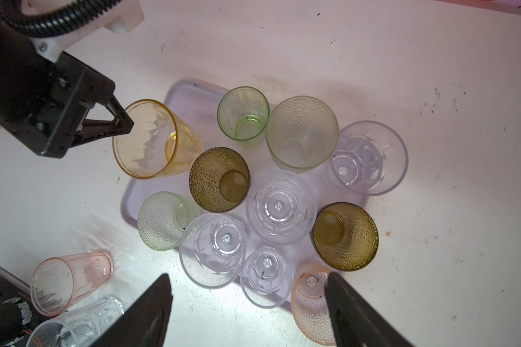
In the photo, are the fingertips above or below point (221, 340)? Above
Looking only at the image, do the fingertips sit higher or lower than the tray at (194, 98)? Lower
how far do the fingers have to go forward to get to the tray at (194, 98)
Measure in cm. 33.0cm
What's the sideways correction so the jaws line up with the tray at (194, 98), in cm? Left 10.5cm
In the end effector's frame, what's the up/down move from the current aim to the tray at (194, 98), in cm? Up 4.2cm
